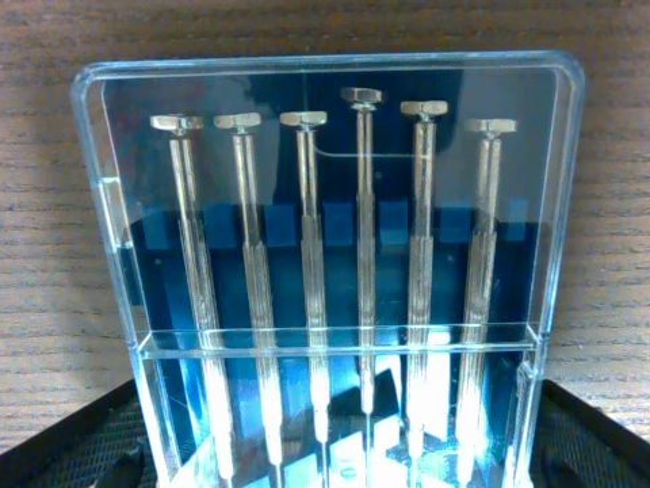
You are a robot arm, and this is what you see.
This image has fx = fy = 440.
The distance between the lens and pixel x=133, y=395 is 8 cm.
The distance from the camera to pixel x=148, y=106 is 7 cm.
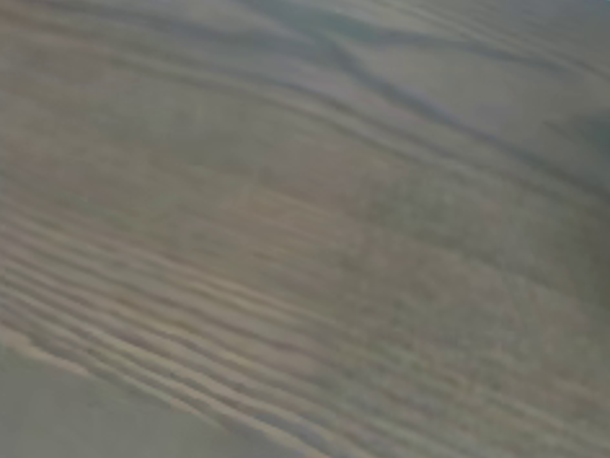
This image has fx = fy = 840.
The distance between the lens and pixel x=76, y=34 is 62 cm.
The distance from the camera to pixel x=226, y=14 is 61 cm.
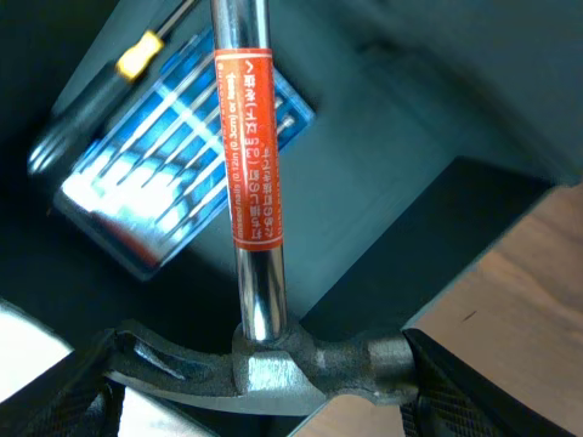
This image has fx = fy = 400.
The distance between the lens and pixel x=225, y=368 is 9 cm.
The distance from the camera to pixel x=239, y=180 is 7 cm.
